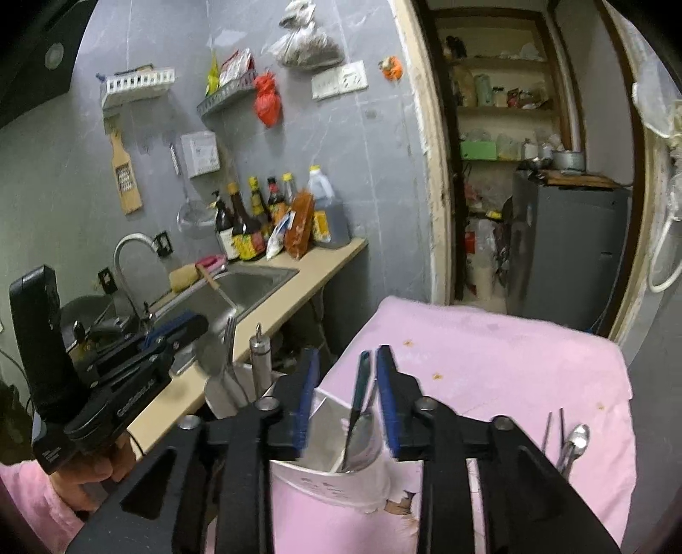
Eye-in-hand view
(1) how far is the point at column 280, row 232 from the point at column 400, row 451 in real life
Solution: Just about 78.2 centimeters.
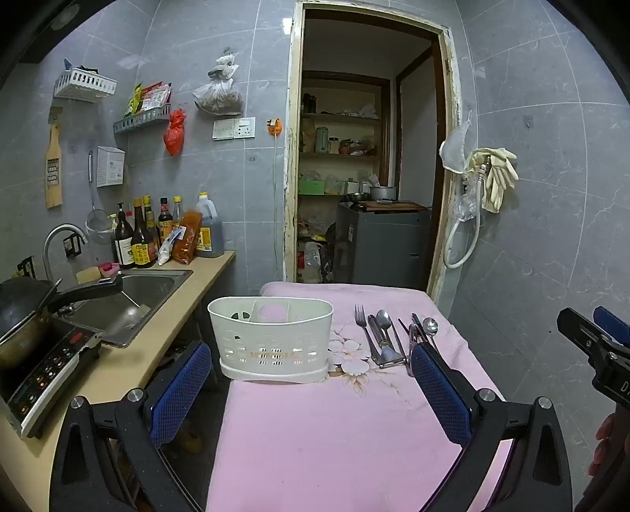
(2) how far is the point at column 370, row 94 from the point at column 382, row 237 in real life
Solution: Just about 158.1 centimeters.
